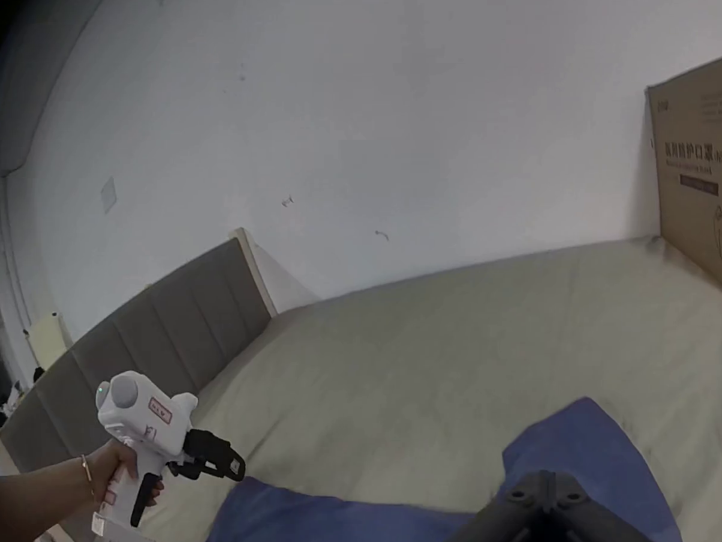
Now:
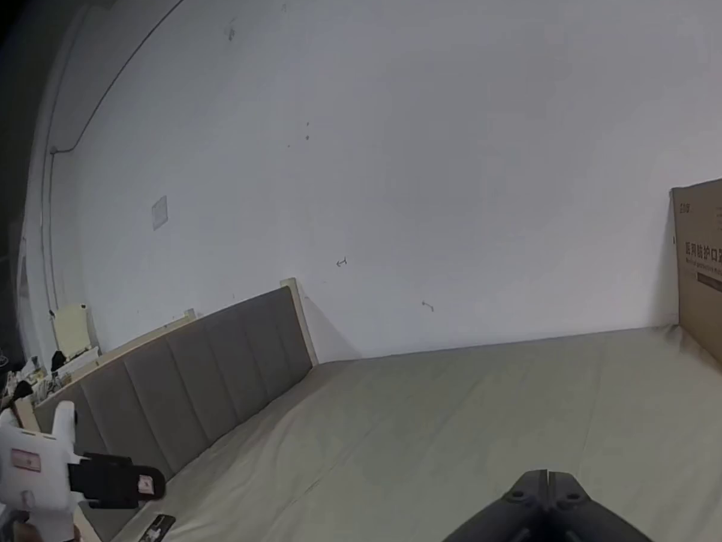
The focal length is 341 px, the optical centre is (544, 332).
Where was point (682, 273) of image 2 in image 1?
[662, 178]
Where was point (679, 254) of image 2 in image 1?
[658, 158]
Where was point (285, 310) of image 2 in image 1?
[235, 264]
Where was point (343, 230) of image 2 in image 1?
[286, 167]
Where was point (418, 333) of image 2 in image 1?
[375, 266]
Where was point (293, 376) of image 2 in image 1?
[250, 331]
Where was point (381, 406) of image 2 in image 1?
[332, 349]
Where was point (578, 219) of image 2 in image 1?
[542, 124]
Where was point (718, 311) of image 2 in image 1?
[706, 215]
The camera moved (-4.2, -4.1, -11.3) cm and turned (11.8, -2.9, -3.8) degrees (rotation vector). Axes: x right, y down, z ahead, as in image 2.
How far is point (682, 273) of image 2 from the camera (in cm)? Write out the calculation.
Match in image 1: (662, 178)
Lens distortion: too large to triangulate
Depth by eye ≈ 112.0 cm
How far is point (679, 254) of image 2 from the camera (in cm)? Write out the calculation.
Match in image 1: (658, 158)
Lens distortion: too large to triangulate
Depth by eye ≈ 112.8 cm
